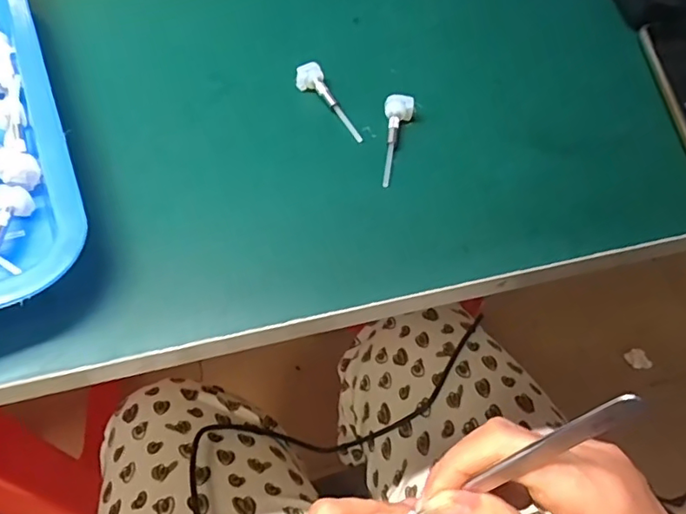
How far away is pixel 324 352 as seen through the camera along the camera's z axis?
1.011 meters

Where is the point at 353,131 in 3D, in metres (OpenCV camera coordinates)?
(0.007, -0.081, 0.347)

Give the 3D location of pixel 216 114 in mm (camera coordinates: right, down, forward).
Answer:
(-83, -93, 351)

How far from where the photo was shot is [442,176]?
0.336 metres

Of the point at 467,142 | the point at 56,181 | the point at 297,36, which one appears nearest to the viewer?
the point at 56,181

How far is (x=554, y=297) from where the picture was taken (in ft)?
3.418

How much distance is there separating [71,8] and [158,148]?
0.167m

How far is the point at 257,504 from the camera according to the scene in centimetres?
44.6

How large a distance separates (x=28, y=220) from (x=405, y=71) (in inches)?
10.20

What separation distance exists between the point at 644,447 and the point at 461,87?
886 mm

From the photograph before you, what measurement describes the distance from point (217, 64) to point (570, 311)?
86.8 cm

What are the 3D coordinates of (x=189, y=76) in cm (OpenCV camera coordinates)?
(-10.5, -12.3, 36.9)

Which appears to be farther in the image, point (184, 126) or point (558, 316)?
point (558, 316)

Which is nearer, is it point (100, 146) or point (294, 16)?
point (100, 146)

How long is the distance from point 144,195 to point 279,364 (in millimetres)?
726

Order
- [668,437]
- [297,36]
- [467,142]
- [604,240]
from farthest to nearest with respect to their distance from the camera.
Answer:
1. [668,437]
2. [297,36]
3. [467,142]
4. [604,240]

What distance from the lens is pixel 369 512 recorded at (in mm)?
267

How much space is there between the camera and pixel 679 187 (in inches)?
13.23

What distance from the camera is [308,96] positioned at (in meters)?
0.362

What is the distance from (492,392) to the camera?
497 millimetres

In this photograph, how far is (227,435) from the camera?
1.650 ft

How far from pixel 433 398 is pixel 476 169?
248 millimetres

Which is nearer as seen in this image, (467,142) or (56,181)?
(56,181)
